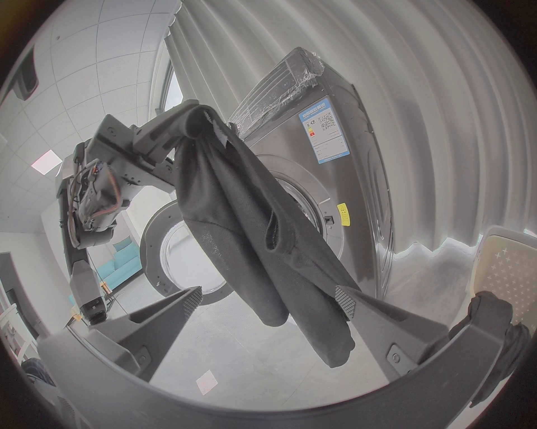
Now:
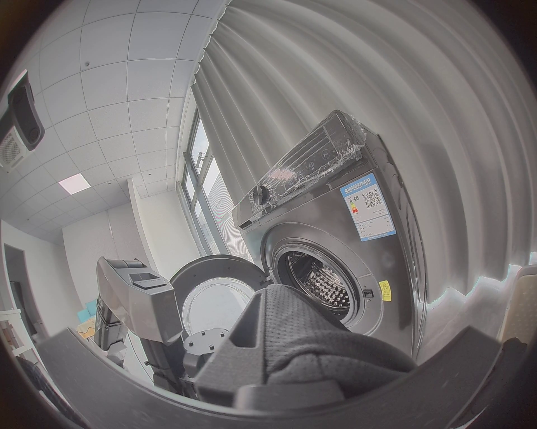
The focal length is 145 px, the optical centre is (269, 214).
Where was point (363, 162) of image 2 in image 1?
[319, 89]
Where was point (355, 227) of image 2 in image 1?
[313, 150]
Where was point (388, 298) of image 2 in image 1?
[347, 223]
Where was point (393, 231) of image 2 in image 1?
[347, 152]
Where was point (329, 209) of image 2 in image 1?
[289, 135]
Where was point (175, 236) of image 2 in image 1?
[152, 199]
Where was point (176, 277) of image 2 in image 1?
[152, 220]
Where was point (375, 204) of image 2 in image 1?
[330, 126]
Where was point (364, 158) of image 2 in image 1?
[319, 85]
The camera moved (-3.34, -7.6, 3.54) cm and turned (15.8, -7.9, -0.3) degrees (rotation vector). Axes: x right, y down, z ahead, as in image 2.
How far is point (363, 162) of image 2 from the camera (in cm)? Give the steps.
In image 1: (319, 89)
Lens distortion: too large to triangulate
Depth ≈ 20.2 cm
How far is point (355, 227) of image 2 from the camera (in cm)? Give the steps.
In image 1: (313, 150)
Lens distortion: too large to triangulate
Depth ≈ 24.7 cm
